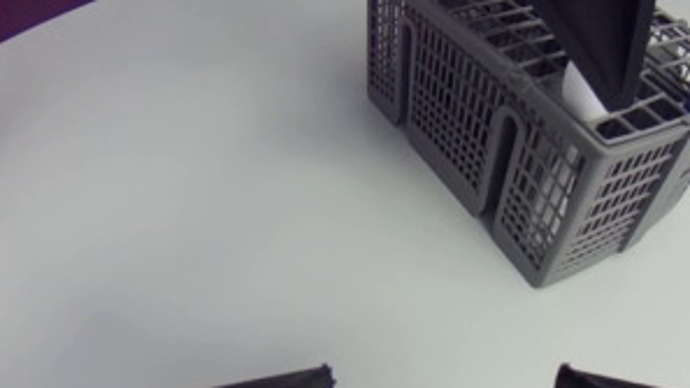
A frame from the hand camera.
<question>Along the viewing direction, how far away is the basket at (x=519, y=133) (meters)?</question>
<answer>0.247 meters</answer>
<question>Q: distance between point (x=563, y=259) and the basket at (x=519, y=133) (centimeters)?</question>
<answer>7.5 centimeters</answer>
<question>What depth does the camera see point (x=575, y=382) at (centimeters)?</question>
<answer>9.6 centimeters</answer>
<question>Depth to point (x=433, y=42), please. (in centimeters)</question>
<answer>29.2 centimeters</answer>
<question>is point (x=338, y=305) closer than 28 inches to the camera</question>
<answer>yes</answer>
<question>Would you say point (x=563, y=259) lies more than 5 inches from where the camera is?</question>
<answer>yes</answer>
